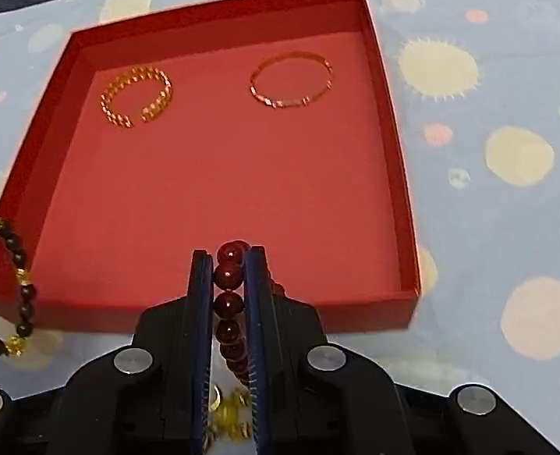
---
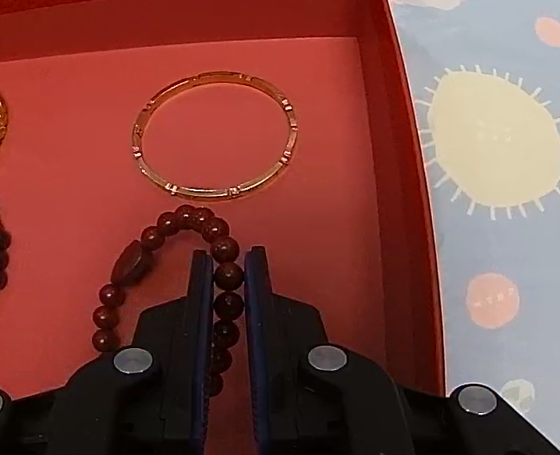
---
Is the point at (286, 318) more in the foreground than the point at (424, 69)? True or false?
true

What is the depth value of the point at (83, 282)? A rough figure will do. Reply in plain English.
The camera is 16 centimeters from the point at (83, 282).

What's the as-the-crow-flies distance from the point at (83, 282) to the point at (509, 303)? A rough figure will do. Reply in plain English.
About 14 centimeters apart.

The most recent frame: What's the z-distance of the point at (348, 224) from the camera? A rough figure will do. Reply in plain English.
The camera is 16 centimeters from the point at (348, 224).

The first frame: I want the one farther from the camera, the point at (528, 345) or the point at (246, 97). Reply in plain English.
The farther one is the point at (246, 97).

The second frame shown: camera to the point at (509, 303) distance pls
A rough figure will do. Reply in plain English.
Close to 15 centimeters.

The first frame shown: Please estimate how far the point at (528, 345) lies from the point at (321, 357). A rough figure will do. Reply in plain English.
I get 19 centimeters.

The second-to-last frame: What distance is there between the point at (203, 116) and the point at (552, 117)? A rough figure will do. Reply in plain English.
Roughly 25 centimeters in a straight line.

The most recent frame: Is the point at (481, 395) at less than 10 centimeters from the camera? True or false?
true

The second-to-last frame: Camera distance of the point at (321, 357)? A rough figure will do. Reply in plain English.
Maybe 8 centimeters.

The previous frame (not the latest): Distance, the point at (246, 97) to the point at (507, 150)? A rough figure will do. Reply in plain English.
That's roughly 19 centimeters.

